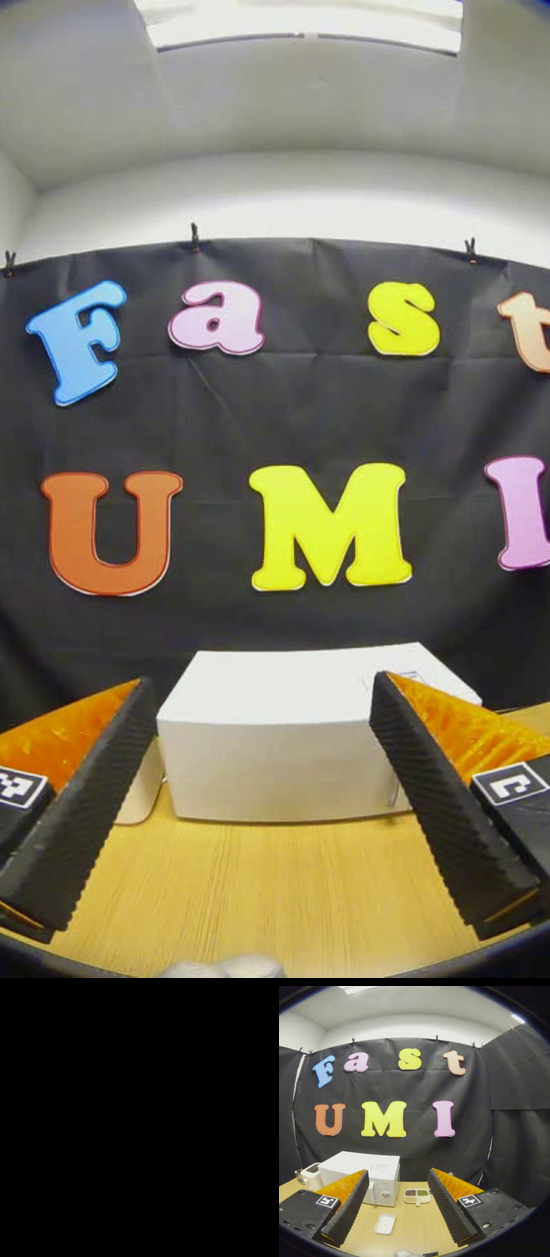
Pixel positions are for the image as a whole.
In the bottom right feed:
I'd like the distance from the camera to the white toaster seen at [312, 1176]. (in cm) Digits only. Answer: 42.3
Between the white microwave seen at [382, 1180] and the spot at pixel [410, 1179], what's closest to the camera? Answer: white microwave seen at [382, 1180]
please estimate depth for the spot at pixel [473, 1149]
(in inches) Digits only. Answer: 35.8
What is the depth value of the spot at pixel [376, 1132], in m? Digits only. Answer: 0.893
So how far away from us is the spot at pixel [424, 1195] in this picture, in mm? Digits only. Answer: 612
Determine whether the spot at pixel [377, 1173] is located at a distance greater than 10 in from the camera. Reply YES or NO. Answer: YES.
